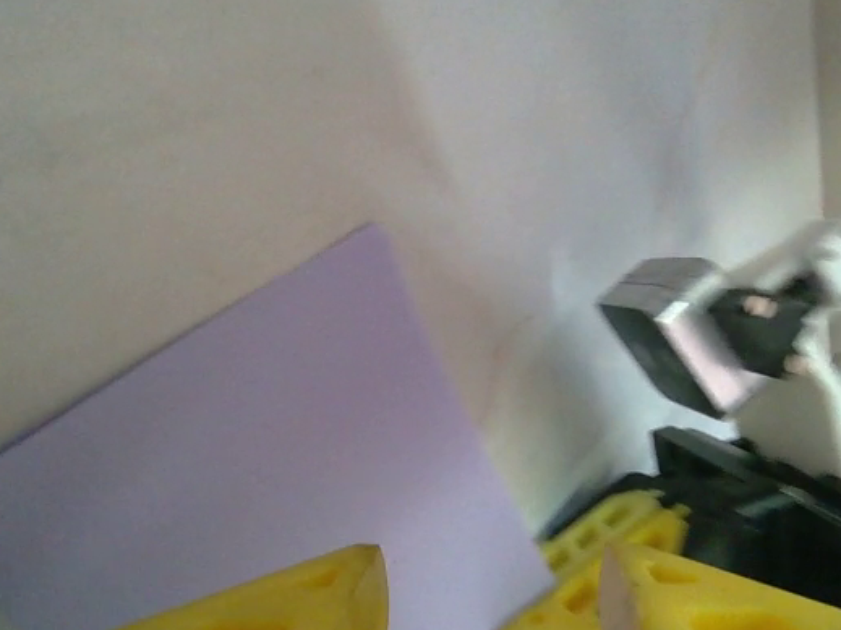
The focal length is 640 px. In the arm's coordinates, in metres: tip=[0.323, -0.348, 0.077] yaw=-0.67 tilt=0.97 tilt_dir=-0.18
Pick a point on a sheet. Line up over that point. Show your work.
Sheet: at (255, 454)
Spot straight below the gripper: (260, 501)
Offset right in the image ≈ -0.002 m
Offset up in the image ≈ 0.010 m
Image right, in the arm's axes = (cos(yaw), sin(yaw)) = (cos(-0.67), sin(-0.67)) = (0.784, -0.621)
Image up, in the arm's axes = (-sin(yaw), cos(yaw)) = (0.621, 0.784)
Move = offset right × image right + offset up × image up = -0.002 × (0.784, -0.621) + 0.010 × (0.621, 0.784) = (0.005, 0.009) m
New position = tip + move = (0.323, -0.348) + (0.005, 0.009) = (0.328, -0.339) m
Length of the move = √(0.005² + 0.009²) = 0.010 m
Already lined up (within 0.02 m)? 0.010 < 0.02, so yes
